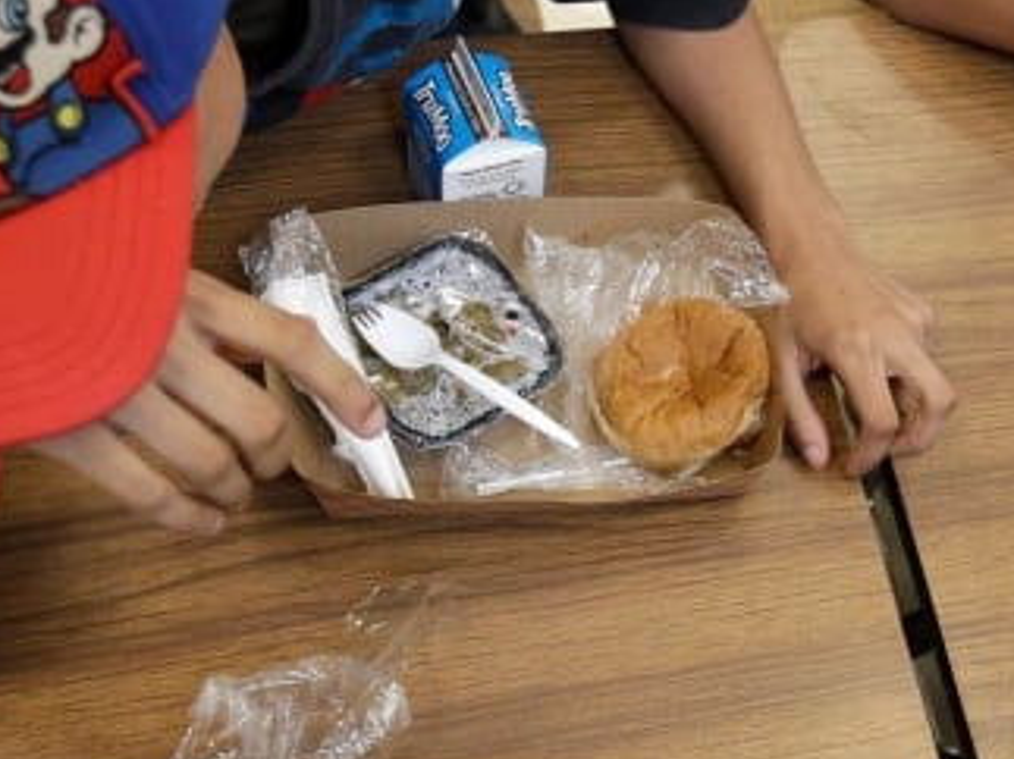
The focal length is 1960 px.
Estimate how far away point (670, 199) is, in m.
0.921
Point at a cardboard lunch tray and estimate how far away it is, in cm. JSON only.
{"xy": [510, 243], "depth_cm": 90.4}
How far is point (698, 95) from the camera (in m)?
0.942
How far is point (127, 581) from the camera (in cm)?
82.2
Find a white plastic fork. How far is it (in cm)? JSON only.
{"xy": [428, 352], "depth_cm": 85.5}
